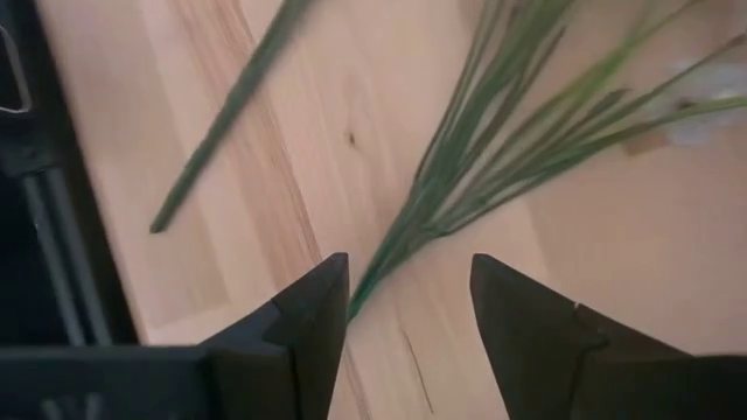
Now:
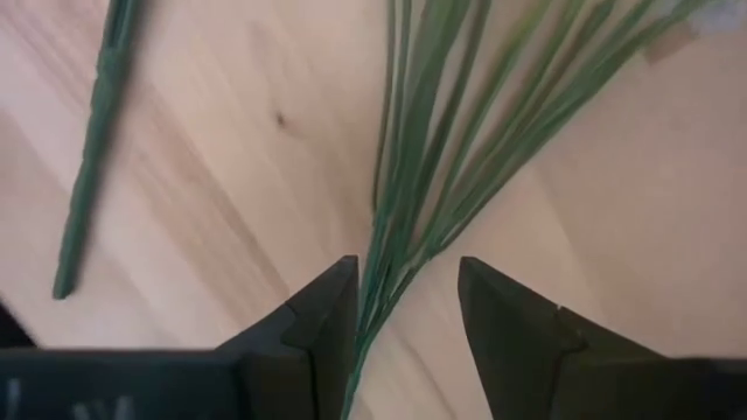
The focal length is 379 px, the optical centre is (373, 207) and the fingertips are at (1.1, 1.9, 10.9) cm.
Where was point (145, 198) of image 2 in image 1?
[238, 175]
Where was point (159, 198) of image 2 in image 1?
[248, 175]
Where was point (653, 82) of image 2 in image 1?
[627, 168]
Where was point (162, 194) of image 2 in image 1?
[252, 173]
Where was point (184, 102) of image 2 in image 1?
[288, 112]
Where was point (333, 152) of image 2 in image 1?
[382, 169]
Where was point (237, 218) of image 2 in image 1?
[300, 201]
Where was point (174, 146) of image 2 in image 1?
[271, 141]
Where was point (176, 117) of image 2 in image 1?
[279, 121]
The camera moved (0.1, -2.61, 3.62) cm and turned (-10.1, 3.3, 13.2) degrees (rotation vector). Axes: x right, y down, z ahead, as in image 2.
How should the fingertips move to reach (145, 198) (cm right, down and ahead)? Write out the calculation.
In image 1: (238, 175)
Lens distortion: small
With the camera's turn undone = (238, 175) rotated by (10.1, -3.3, -13.2) degrees = (198, 141)
Disparity in y = 141 − 198 = -57 px
Pixels from centre = 141 − 207 = -66 px
Depth = (focal length × move down − pixels from centre × move ahead) / disparity = (379 × (-2.61) − (-66) × 3.62) / (-57) = (-989.19 − (-238.92)) / (-57) = -750.27 / (-57) = 13.2 cm
Right of the camera = (x − centre x) × depth / focal length = (145 − 373) × 13.2 / 379 = -7.9 cm
Down from the camera = (y − centre y) × depth / focal length = (198 − 207) × 13.2 / 379 = -0.3 cm
Offset = (right, down, depth) − fingertips = (-7.9, -0.3, 13.2) − (1.1, 1.9, 10.9) = (-9.0, -2.2, 2.3) cm
Between the fingers? no
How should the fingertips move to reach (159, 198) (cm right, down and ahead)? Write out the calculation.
In image 1: (248, 175)
Lens distortion: small
With the camera's turn undone = (248, 175) rotated by (10.1, -3.3, -13.2) degrees = (208, 139)
Disparity in y = 139 − 198 = -59 px
Pixels from centre = 139 − 207 = -68 px
Depth = (focal length × move down − pixels from centre × move ahead) / disparity = (379 × (-2.61) − (-68) × 3.62) / (-59) = (-989.19 − (-246.16)) / (-59) = -743.03 / (-59) = 12.6 cm
Right of the camera = (x − centre x) × depth / focal length = (159 − 373) × 12.6 / 379 = -7.1 cm
Down from the camera = (y − centre y) × depth / focal length = (198 − 207) × 12.6 / 379 = -0.3 cm
Offset = (right, down, depth) − fingertips = (-7.1, -0.3, 12.6) − (1.1, 1.9, 10.9) = (-8.2, -2.2, 1.7) cm
Between the fingers? no
